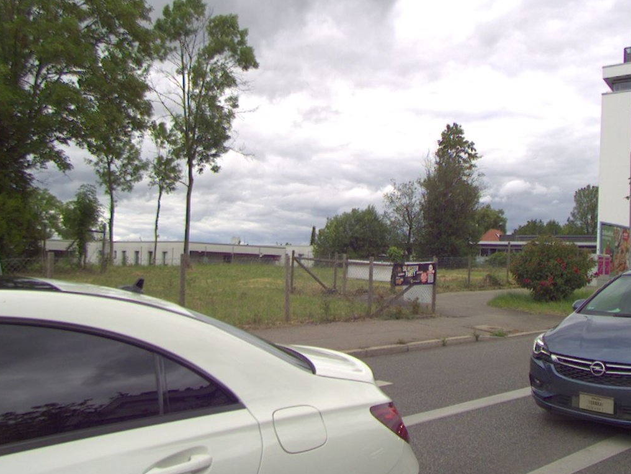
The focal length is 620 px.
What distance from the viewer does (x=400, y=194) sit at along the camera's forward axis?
2364 inches

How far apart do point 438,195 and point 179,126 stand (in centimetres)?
3225

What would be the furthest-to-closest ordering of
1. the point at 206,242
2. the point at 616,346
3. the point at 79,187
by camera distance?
1. the point at 206,242
2. the point at 79,187
3. the point at 616,346

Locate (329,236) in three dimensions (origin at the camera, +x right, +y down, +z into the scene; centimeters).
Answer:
(122, -4, 5456)

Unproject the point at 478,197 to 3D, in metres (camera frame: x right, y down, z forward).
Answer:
(15.35, -3.49, 58.04)

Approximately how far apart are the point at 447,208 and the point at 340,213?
1057 centimetres

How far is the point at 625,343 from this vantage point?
5.21 meters

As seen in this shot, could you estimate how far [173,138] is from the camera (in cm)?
4035

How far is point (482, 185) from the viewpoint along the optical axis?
58424 millimetres

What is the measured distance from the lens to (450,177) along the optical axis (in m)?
60.0

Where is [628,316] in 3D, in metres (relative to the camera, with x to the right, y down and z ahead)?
(2.86, 0.70, 5.64)

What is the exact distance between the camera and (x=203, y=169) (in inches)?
1284

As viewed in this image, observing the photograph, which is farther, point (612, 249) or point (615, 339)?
point (612, 249)

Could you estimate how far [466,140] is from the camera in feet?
210

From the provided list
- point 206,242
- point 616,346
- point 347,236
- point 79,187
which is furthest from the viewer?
point 206,242

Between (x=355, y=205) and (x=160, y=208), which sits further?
(x=355, y=205)

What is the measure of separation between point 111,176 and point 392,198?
3026 cm

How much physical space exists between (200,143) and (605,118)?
197 feet

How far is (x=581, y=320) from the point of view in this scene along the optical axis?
19.3ft

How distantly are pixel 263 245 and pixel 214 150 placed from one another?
113 feet

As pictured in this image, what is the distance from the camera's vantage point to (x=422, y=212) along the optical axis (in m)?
63.6

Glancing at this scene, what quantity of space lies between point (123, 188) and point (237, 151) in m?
9.61

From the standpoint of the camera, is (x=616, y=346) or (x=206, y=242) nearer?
(x=616, y=346)
